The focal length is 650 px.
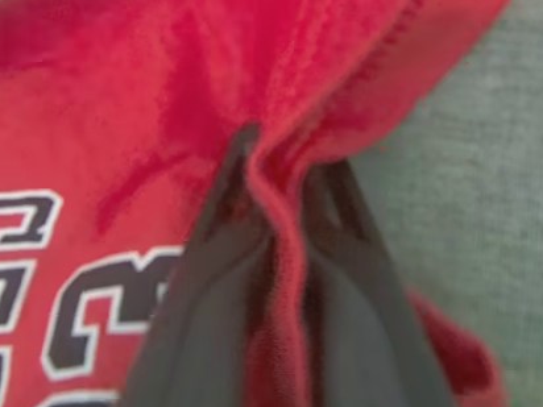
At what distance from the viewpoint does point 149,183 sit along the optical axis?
0.10m

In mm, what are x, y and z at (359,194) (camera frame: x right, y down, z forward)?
(12, -1, 87)

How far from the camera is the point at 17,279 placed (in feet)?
0.32

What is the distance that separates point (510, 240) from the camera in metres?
0.09

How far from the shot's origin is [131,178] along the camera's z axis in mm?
99

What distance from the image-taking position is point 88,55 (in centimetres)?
10.2

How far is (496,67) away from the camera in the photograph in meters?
0.09

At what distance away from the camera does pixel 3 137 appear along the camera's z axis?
0.10 metres

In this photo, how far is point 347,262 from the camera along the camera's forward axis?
0.253ft

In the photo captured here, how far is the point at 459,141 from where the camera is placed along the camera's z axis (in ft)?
0.30

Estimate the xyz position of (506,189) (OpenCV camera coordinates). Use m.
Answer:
(0.033, -0.002, 0.091)

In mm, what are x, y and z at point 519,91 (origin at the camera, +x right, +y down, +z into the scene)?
(36, -16, 90)
